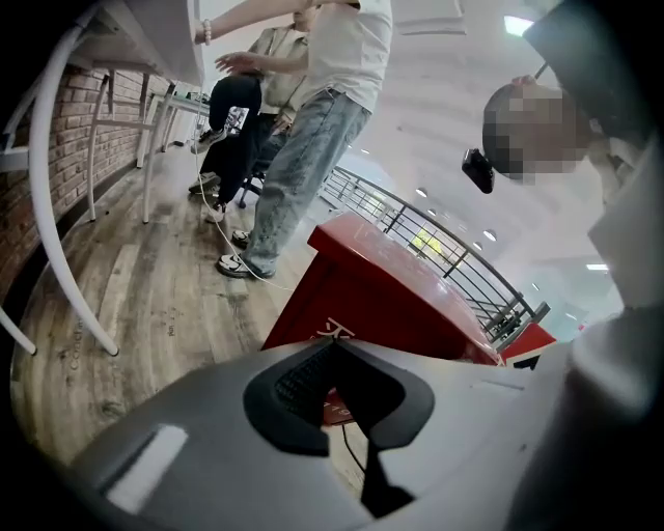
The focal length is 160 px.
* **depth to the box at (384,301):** 7 inches
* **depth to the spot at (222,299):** 23 inches
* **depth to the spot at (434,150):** 120 inches
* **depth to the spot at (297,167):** 20 inches
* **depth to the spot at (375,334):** 8 inches
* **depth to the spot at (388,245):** 10 inches
